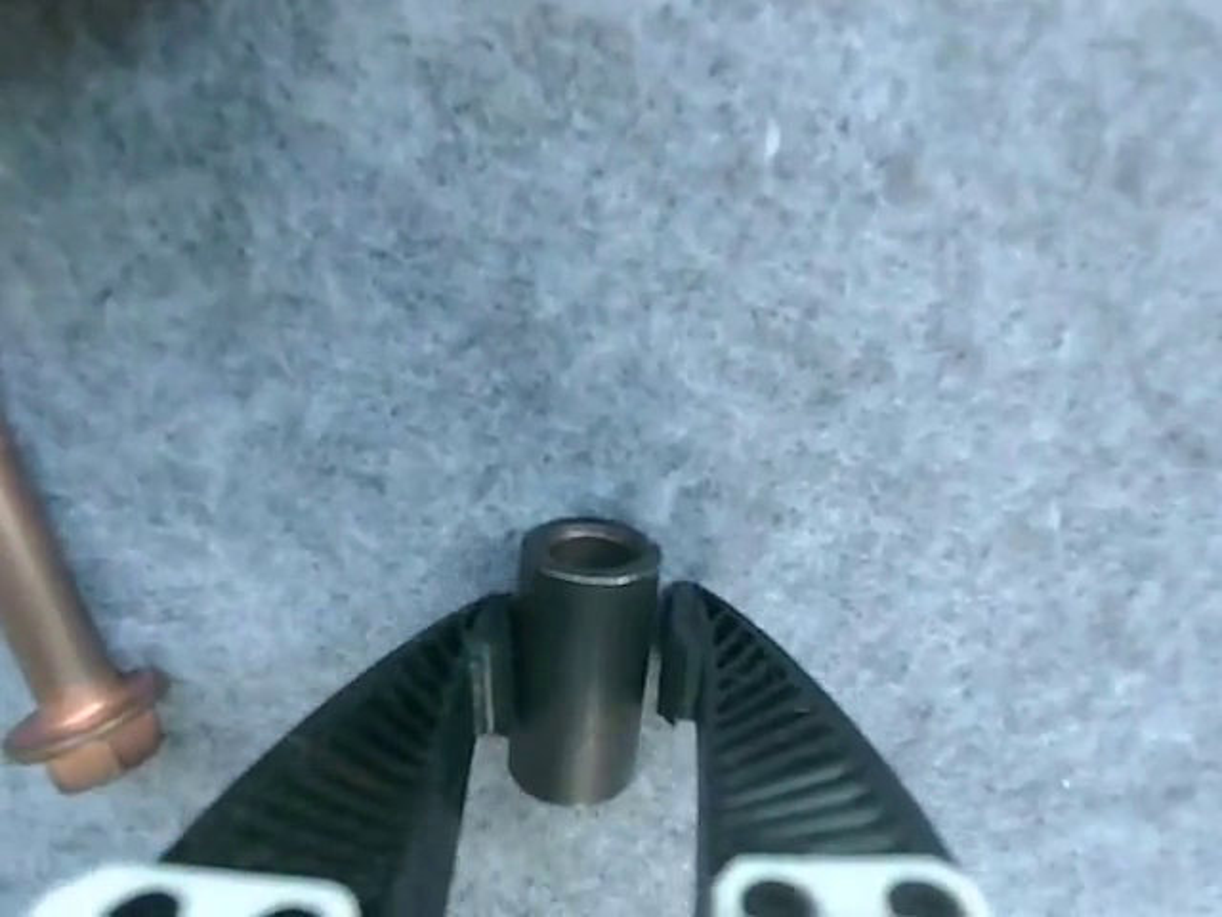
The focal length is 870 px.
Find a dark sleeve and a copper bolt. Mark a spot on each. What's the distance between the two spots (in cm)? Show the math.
Dark sleeve: at (583, 675), depth ≈ 10.7 cm
Copper bolt: at (44, 604), depth ≈ 11.1 cm
Offset across the image ≈ 6.9 cm
Depth offset = 11.1 - 10.7 = 0.4 cm
Total distance = √(offset across the image² + depth offset²) = √(6.9² + 0.4²) = 6.9 cm
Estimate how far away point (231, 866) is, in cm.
7.6
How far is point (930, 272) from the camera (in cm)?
10.4
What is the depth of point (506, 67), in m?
0.10
